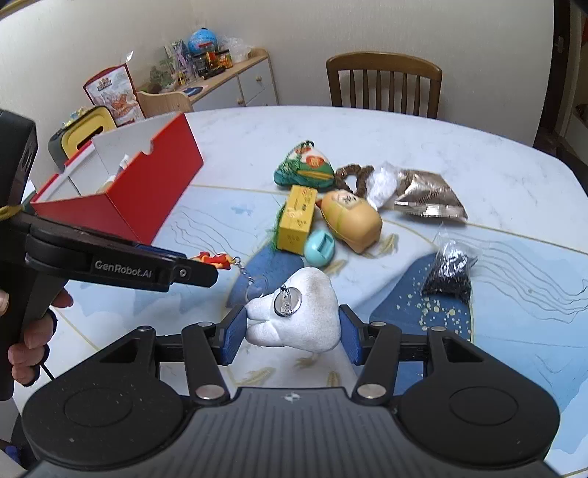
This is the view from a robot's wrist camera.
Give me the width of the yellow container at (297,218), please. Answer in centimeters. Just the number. 3.1
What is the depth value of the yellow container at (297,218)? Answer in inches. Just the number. 11.4
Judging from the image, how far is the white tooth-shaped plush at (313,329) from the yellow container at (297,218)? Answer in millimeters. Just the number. 177
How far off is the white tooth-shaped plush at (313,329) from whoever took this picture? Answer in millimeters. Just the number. 125
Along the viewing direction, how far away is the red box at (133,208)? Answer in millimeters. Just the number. 311
